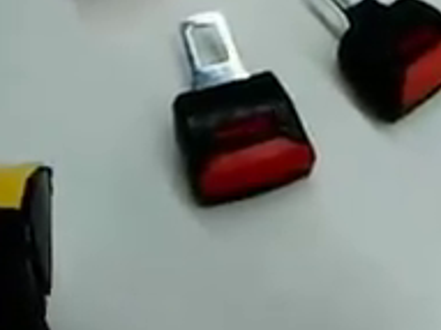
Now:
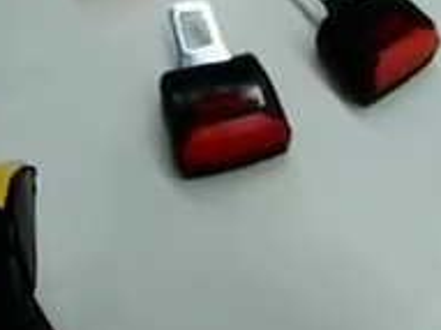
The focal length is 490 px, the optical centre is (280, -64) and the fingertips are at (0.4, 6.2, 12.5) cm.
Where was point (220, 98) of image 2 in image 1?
[239, 123]
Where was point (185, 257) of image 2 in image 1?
[204, 287]
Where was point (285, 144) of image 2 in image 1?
[308, 168]
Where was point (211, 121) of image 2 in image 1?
[229, 148]
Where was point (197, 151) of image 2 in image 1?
[215, 180]
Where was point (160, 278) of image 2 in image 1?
[178, 308]
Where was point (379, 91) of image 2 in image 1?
[406, 106]
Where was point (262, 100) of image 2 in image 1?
[283, 123]
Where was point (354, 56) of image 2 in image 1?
[378, 68]
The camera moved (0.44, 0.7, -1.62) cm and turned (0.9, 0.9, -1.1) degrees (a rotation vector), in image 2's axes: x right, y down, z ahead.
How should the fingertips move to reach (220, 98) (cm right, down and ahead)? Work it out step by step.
In image 1: (239, 123)
Lens distortion: too large to triangulate
Estimated depth ≈ 20.1 cm
Right of the camera ≈ -2.6 cm
Down from the camera ≈ 7.0 cm
From the fingertips = (right, down, depth) − fingertips = (-2.6, 7.0, 20.1) − (0.4, 6.2, 12.5) = (-3.0, 0.8, 7.6) cm
Would the fingertips close on that exact spot? no
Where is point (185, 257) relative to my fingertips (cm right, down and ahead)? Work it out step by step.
In image 1: (204, 287)
Lens distortion: too large to triangulate
Estimated depth ≈ 16.8 cm
Right of the camera ≈ -3.9 cm
Down from the camera ≈ 13.3 cm
From the fingertips = (right, down, depth) − fingertips = (-3.9, 13.3, 16.8) − (0.4, 6.2, 12.5) = (-4.3, 7.1, 4.3) cm
Would the fingertips close on that exact spot? no
